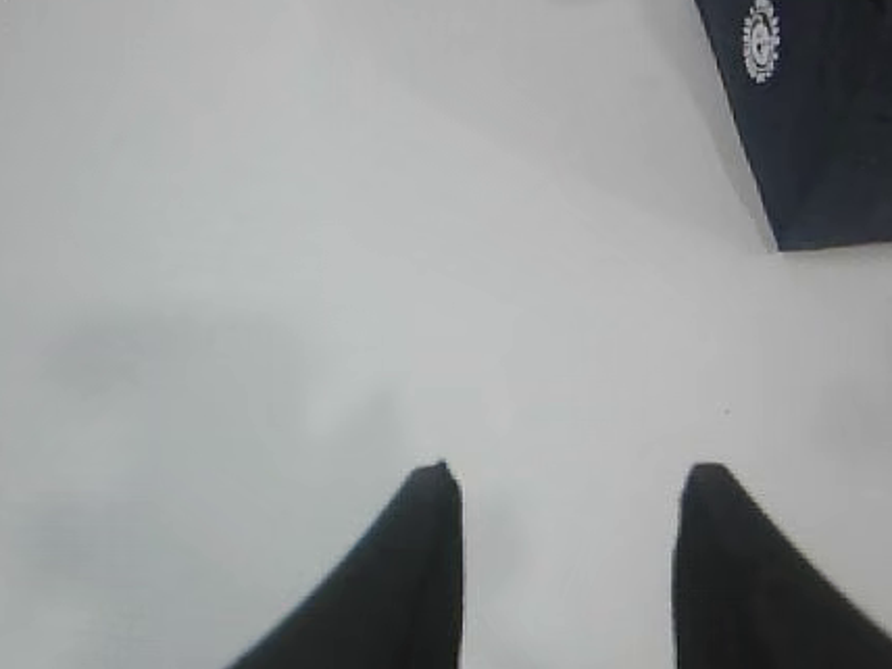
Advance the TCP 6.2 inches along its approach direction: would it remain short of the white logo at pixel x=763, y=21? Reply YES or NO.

YES

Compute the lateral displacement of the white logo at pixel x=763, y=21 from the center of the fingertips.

right: 3 inches

